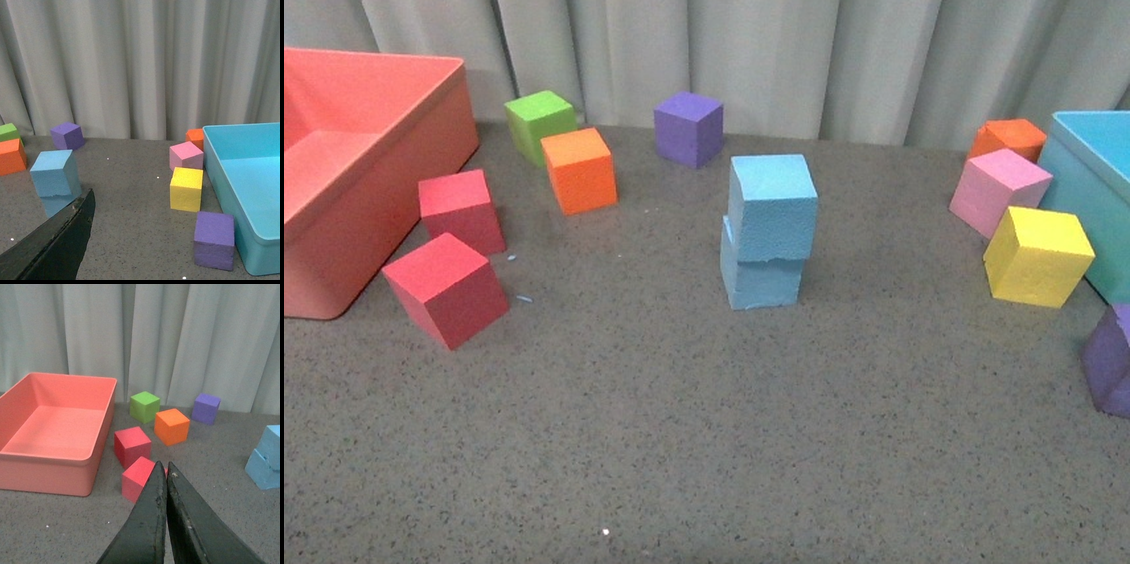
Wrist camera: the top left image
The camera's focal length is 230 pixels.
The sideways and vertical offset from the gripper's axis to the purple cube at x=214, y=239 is two inches right and nine inches down.
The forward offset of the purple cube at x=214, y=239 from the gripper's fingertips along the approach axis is six inches.
